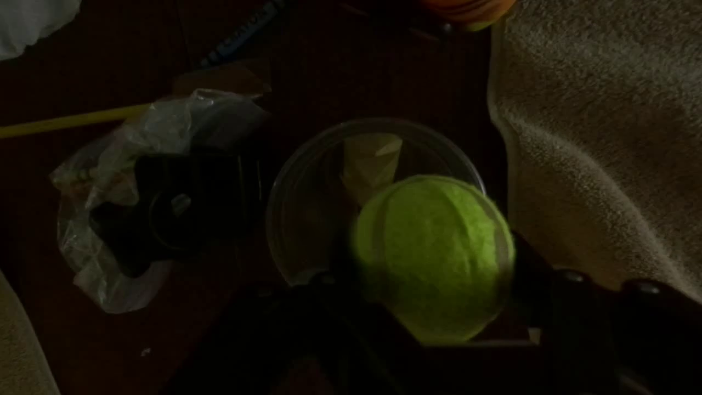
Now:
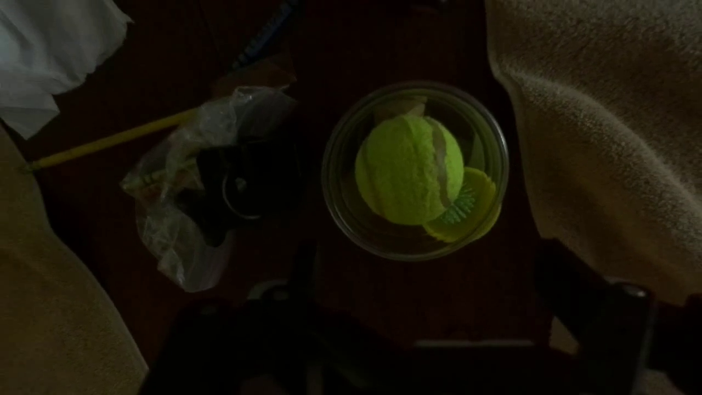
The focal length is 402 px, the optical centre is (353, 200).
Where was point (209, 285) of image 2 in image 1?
[137, 307]
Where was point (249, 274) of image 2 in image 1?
[190, 297]
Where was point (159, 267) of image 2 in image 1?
[75, 282]
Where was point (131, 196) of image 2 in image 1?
[59, 192]
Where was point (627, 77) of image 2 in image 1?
[630, 141]
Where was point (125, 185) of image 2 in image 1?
[55, 178]
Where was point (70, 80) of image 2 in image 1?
[5, 50]
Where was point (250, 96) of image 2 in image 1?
[212, 102]
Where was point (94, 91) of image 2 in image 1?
[32, 66]
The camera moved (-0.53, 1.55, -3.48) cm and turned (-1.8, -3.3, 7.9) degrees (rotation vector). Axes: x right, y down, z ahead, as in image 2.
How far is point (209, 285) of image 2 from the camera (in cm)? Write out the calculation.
In image 1: (137, 307)
Lens distortion: small
Corrected for the turn = (137, 307) rotated by (1.8, 3.3, -7.9) degrees = (183, 317)
Disparity in y = 317 - 285 = 32 px
Pixels from centre = 317 - 200 = 117 px
Depth = (focal length * move down - pixels from centre * move ahead) / disparity = (402 * 1.55 - 117 * (-3.48)) / 32 = (623.1 - (-407.16)) / 32 = 1030.26 / 32 = 32.2 cm
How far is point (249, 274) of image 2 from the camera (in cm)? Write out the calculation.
In image 1: (190, 297)
Lens distortion: small
Corrected for the turn = (190, 297) rotated by (1.8, 3.3, -7.9) degrees = (231, 301)
Disparity in y = 301 - 274 = 27 px
Pixels from centre = 301 - 200 = 101 px
Depth = (focal length * move down - pixels from centre * move ahead) / disparity = (402 * 1.55 - 101 * (-3.48)) / 27 = (623.1 - (-351.48)) / 27 = 974.58 / 27 = 36.1 cm
